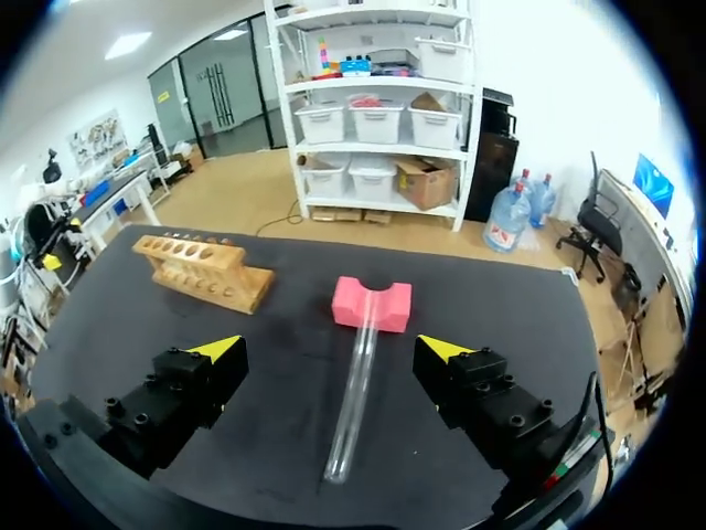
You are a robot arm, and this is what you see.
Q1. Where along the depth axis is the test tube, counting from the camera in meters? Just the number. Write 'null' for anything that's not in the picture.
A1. 0.20

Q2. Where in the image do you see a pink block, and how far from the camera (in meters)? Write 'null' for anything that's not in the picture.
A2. (393, 310), 0.23 metres

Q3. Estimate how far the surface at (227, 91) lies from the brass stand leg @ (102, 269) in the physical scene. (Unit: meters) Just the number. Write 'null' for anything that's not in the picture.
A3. null

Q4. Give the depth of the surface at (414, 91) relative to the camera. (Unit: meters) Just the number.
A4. 1.28

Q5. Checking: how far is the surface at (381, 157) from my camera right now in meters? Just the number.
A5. 1.53

